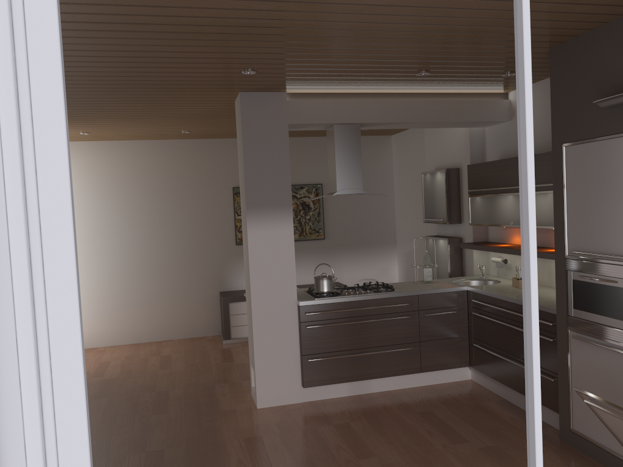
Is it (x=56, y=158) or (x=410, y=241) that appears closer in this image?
(x=56, y=158)

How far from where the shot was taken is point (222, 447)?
3.91 metres

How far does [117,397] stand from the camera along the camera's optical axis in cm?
512

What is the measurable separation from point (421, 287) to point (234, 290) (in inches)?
127

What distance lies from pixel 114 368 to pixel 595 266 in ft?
16.5

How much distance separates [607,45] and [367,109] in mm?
2038

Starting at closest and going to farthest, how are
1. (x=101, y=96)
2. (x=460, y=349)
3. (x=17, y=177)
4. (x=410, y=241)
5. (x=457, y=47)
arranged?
(x=17, y=177)
(x=457, y=47)
(x=101, y=96)
(x=460, y=349)
(x=410, y=241)

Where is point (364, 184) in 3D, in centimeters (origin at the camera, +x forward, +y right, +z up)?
(788, 77, 72)

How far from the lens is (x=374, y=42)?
330cm

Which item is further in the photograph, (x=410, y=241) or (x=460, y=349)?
(x=410, y=241)

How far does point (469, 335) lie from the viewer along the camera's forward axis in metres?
5.00

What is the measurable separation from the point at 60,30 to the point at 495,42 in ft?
9.92

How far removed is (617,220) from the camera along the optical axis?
3.17 metres

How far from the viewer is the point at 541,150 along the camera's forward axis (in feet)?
15.4

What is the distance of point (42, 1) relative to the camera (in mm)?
1037

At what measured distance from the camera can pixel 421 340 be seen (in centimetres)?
490

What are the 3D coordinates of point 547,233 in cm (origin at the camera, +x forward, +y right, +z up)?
(469, 205, 0)

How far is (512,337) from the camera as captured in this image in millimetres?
4333

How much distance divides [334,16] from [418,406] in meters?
3.19

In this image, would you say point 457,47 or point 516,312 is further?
point 516,312

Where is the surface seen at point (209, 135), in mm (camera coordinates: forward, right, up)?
(7052, -1332, 1276)

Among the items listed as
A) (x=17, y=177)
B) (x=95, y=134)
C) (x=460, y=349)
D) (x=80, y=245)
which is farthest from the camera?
(x=80, y=245)

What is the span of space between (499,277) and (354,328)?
171 cm
